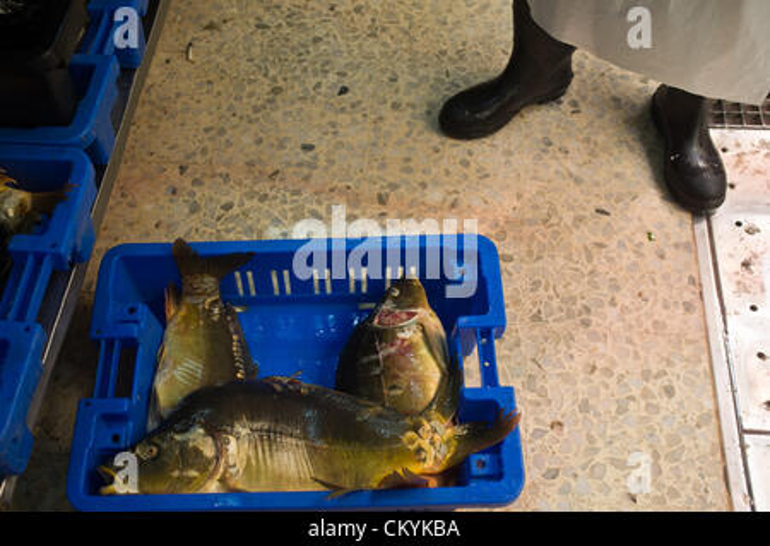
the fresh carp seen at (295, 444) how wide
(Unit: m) 0.14 metres
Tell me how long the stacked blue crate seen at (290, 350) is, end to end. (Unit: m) 0.59 metres
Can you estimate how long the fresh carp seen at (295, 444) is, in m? 0.55 metres
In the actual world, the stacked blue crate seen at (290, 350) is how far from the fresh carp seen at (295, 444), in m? 0.25 metres
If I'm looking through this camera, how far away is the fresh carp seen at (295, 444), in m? 1.51 metres
